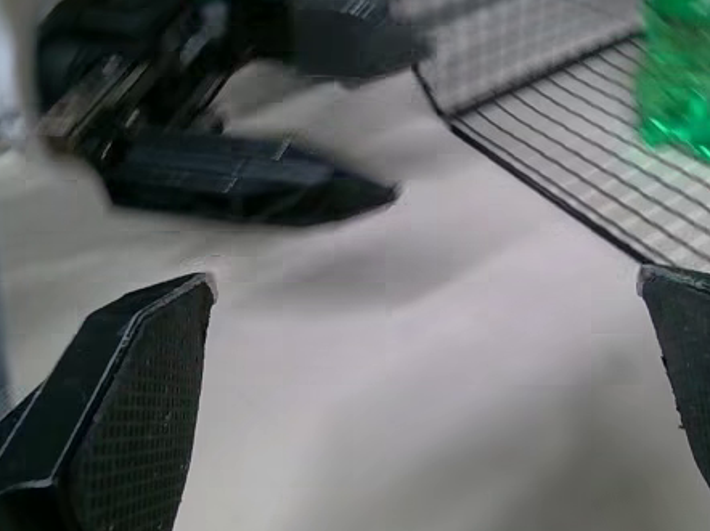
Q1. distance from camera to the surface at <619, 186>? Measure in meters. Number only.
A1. 0.272

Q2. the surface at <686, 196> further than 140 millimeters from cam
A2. Yes.

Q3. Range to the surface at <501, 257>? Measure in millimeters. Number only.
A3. 248

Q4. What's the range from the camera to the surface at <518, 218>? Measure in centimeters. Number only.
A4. 26.4

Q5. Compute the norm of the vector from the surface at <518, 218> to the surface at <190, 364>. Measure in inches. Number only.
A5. 7.8

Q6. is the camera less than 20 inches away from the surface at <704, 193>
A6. Yes.

